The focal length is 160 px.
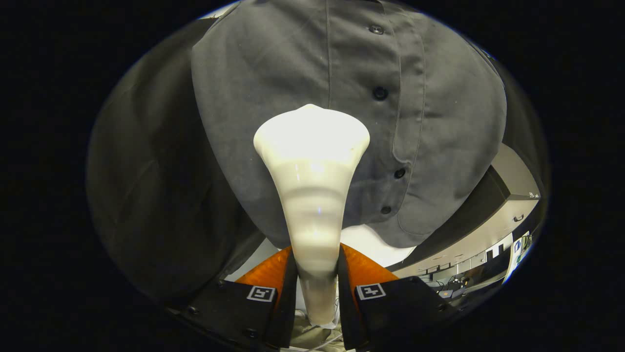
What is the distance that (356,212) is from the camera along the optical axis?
0.708 feet

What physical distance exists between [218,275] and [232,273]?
0.10 metres

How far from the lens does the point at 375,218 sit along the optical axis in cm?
22.3

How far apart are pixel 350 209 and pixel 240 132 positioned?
0.601 feet

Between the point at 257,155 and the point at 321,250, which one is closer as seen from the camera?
the point at 321,250

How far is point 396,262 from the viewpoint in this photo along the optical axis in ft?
1.05

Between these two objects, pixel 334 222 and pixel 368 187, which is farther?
pixel 368 187

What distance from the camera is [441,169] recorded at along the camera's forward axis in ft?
0.55

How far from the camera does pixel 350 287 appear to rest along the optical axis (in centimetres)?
7.1

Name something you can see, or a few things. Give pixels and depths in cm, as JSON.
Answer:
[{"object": "cream garment steamer", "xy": [312, 196], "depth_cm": 11.3}, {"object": "button placket", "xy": [388, 112], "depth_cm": 14.0}, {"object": "grey button-front shirt", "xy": [439, 122], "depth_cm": 13.5}]

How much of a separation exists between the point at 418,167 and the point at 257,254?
1032mm

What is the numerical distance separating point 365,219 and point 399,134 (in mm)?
148

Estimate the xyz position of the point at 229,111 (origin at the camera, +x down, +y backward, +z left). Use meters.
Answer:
(-0.092, -0.149, 0.104)

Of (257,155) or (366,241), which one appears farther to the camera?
(366,241)

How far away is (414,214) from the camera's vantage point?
214 mm

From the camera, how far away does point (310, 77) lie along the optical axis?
13.0cm

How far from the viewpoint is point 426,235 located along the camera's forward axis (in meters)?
0.24

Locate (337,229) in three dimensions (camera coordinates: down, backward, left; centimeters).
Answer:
(4.6, -11.8, -1.6)
